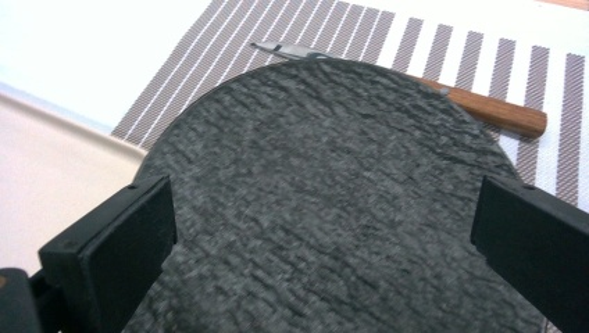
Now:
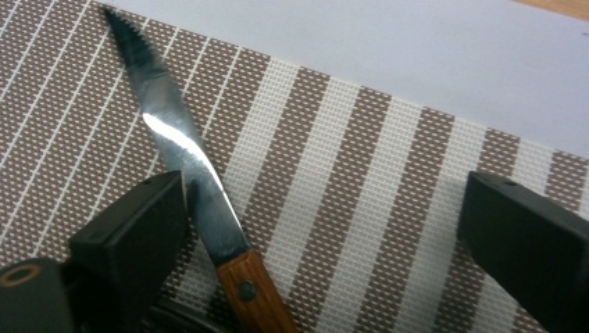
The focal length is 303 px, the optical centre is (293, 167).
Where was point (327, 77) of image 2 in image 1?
[422, 20]
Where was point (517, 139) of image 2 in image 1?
[514, 41]
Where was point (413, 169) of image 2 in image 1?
[467, 52]
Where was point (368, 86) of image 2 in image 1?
[442, 23]
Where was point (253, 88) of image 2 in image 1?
[389, 24]
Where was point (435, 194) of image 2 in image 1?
[479, 60]
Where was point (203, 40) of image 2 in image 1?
[363, 8]
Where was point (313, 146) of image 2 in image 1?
[419, 43]
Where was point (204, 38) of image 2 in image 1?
[364, 7]
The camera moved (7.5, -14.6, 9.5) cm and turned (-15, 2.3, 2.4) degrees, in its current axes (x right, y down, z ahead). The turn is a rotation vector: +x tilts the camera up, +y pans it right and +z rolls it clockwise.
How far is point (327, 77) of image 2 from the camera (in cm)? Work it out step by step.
Same point in image 1: (422, 20)
Lens distortion: small
Without the rotation = (422, 20) rotated by (15, -2.3, -2.4) degrees = (422, -98)
Disparity in y = -98 − 77 = -175 px
Pixels from centre = -98 − 167 = -265 px
Depth = (focal length × move down − pixels from centre × move ahead) ÷ disparity = (303 × (-14.6) − (-265) × 9.5) ÷ (-175) = (-4423.8 − (-2517.5)) ÷ (-175) = -1906.3 ÷ (-175) = 10.9 cm
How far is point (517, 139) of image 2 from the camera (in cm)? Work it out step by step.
Same point in image 1: (514, 41)
Lens distortion: small
Without the rotation = (514, 41) rotated by (15, -2.3, -2.4) degrees = (522, -71)
Disparity in y = -71 − 139 = -210 px
Pixels from centre = -71 − 167 = -238 px
Depth = (focal length × move down − pixels from centre × move ahead) ÷ disparity = (303 × (-14.6) − (-238) × 9.5) ÷ (-210) = (-4423.8 − (-2261)) ÷ (-210) = -2162.8 ÷ (-210) = 10.3 cm
